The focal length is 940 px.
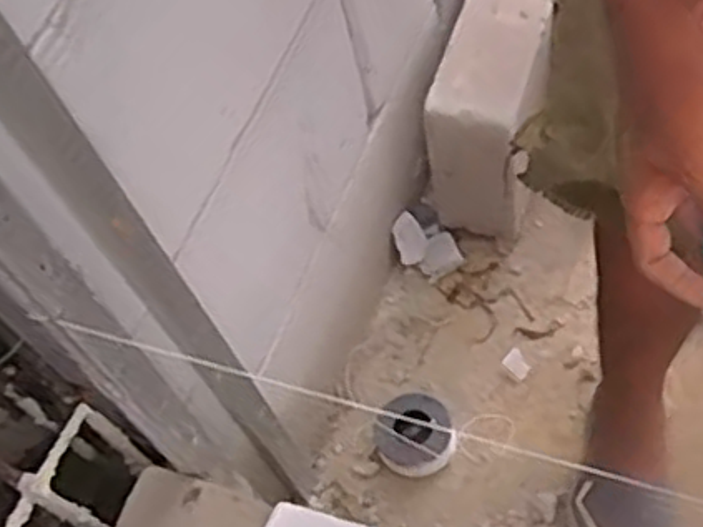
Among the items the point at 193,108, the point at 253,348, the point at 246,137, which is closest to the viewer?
the point at 193,108

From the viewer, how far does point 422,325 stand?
1.18 metres

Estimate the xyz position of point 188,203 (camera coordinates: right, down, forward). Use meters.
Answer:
(-0.115, -0.040, 0.754)

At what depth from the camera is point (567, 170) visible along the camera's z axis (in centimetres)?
73.2

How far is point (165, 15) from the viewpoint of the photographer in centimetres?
68.8

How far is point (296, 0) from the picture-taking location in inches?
33.52

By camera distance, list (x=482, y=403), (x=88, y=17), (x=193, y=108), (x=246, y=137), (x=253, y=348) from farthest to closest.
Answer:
(x=482, y=403) → (x=253, y=348) → (x=246, y=137) → (x=193, y=108) → (x=88, y=17)

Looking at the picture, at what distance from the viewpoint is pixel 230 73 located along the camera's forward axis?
774 mm

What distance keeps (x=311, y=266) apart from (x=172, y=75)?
0.33 meters

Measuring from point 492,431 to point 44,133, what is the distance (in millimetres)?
631

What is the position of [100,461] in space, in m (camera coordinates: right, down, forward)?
(-0.211, 0.173, 0.855)

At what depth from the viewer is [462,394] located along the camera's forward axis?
1.10 metres

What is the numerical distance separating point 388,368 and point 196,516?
1.645ft

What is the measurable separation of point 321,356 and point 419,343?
152 mm

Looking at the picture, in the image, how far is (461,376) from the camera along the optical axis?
1.12 meters

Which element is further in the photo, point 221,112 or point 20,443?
point 20,443

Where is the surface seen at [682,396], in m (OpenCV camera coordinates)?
(0.389, 0.154, 1.061)

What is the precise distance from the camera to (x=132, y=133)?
67.9 centimetres

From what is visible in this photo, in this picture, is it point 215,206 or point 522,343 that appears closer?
point 215,206

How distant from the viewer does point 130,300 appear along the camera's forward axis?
2.261ft

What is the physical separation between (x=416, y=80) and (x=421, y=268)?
0.735 ft

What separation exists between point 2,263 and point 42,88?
0.423 ft

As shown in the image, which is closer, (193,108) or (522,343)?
(193,108)
